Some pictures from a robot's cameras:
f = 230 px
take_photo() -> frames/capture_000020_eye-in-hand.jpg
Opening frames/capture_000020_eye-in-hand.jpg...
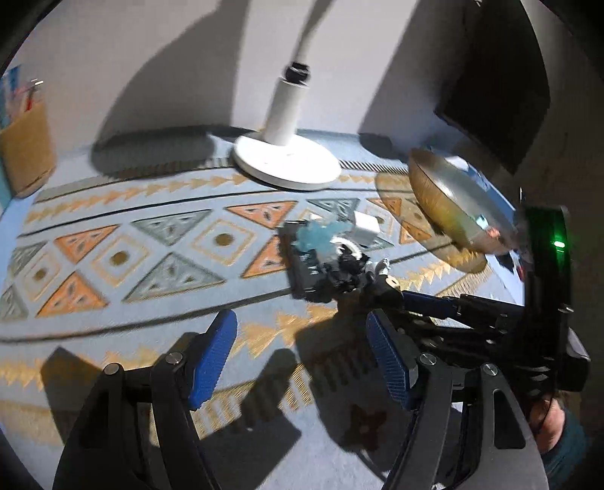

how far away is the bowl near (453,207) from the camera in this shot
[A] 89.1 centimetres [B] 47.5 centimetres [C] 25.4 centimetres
C
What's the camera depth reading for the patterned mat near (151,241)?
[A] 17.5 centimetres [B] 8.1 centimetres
A
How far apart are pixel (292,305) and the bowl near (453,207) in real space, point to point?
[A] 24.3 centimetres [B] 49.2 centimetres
A
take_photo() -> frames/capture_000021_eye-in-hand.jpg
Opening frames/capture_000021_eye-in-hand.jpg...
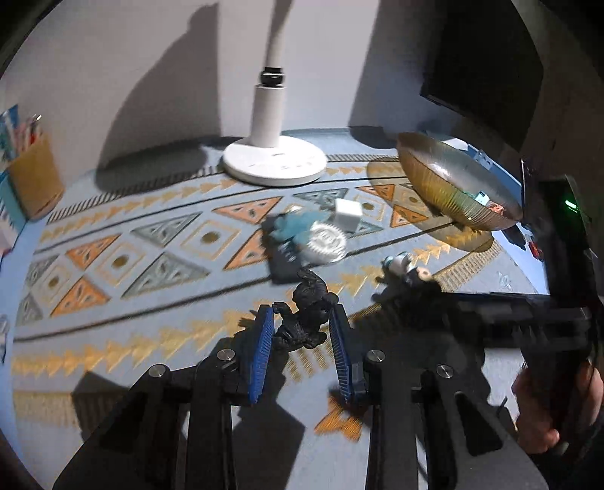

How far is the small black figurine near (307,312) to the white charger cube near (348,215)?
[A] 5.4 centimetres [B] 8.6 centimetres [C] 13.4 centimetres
C
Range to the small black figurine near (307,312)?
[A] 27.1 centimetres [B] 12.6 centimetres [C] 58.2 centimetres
B
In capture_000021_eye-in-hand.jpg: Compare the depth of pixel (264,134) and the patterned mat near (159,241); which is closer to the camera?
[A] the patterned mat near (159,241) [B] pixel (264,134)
A
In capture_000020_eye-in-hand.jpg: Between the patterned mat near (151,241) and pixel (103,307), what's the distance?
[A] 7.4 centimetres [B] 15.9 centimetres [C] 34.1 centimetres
A
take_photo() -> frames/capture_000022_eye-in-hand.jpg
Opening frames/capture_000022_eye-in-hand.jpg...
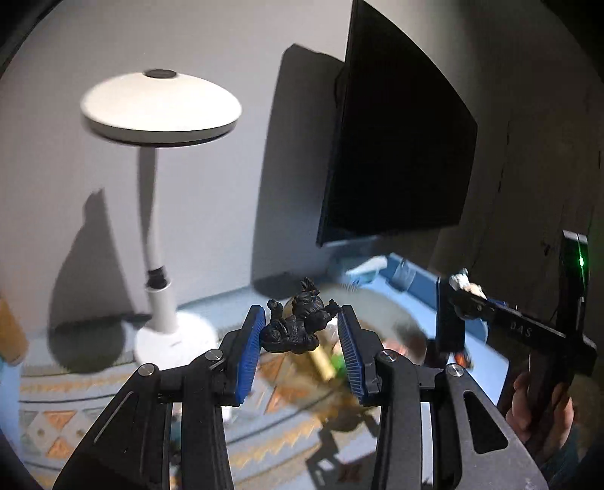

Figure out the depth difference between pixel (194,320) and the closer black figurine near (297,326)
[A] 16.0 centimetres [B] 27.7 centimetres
B
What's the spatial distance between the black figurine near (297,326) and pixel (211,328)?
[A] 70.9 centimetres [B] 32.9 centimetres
B
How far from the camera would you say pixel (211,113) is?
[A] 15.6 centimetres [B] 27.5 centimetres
A
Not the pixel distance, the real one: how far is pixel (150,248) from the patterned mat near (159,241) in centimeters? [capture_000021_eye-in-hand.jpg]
1.2 centimetres
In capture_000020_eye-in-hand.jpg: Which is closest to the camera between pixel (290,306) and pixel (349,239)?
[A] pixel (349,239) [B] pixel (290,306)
B
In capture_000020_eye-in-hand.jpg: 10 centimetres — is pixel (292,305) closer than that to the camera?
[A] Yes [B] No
B
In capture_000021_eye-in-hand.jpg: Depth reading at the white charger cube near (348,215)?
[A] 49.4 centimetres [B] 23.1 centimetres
B
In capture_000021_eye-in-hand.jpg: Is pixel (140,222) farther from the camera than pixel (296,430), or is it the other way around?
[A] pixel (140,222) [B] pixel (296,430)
A
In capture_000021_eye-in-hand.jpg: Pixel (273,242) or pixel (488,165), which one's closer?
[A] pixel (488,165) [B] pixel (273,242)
B
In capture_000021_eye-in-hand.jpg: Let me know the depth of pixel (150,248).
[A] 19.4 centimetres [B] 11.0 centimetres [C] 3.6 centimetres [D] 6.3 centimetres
A
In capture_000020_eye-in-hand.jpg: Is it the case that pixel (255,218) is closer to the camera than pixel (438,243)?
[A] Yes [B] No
A
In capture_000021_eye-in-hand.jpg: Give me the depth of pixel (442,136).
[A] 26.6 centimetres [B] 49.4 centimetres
B
